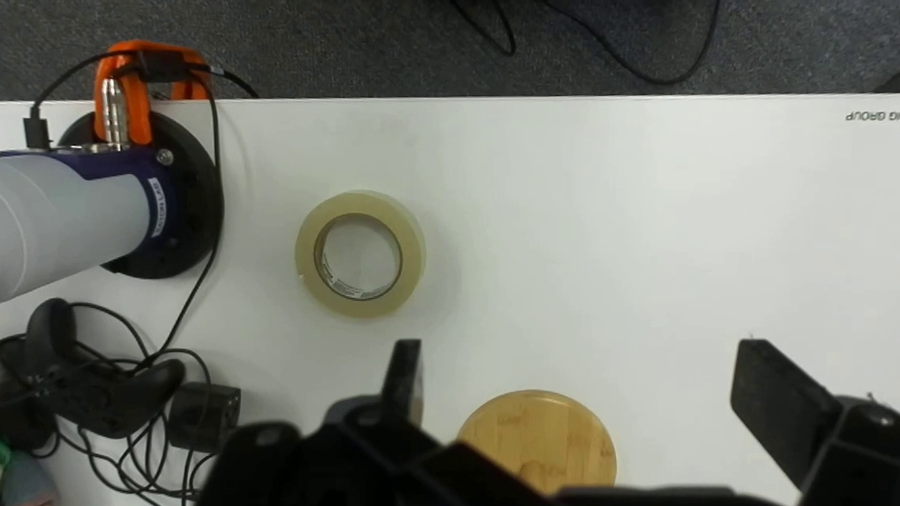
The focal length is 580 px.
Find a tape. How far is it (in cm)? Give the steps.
Position in the image: (354, 301)
Opposite edges: (295, 254), (424, 254)
Span in pixels = 424 - 295 = 129 px
Real span: about 11.9 cm
Distance = focal length * real span / span in pixels = 580 * 11.9 / 129 = 53.5 cm
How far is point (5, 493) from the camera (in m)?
0.671
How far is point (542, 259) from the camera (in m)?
0.522
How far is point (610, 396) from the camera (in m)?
0.558
